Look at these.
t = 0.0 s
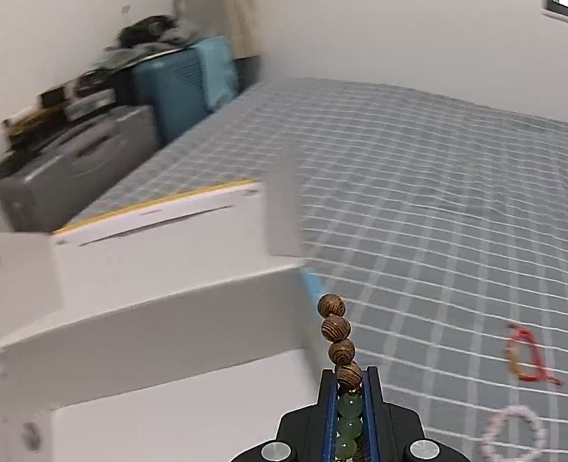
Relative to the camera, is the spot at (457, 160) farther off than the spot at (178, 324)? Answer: yes
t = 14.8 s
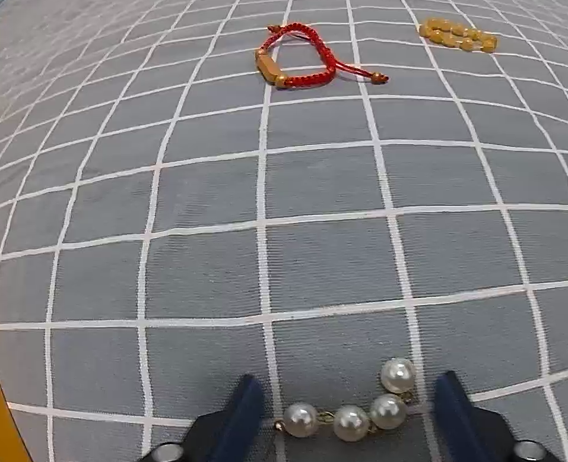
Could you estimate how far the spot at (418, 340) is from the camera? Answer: approx. 4.4 inches
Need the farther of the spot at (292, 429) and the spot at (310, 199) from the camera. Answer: the spot at (310, 199)
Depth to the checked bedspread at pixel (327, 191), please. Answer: approx. 5.8 inches
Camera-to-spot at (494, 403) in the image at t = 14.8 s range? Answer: approx. 3.8 inches
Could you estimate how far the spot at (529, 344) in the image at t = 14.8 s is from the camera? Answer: approx. 4.1 inches
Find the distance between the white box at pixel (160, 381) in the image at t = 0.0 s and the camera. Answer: approx. 14.2 inches
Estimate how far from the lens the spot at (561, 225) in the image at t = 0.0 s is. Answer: approx. 23.1 inches
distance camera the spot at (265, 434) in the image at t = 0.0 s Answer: approx. 12.2 inches
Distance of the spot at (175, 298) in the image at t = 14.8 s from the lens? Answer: approx. 5.2 inches
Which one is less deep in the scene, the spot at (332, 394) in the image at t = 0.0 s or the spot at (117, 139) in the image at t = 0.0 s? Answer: the spot at (332, 394) in the image at t = 0.0 s
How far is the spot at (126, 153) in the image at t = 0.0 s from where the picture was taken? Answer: approx. 36.0 inches
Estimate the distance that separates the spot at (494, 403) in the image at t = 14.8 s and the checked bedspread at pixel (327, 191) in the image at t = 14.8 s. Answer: approx. 4.0 inches
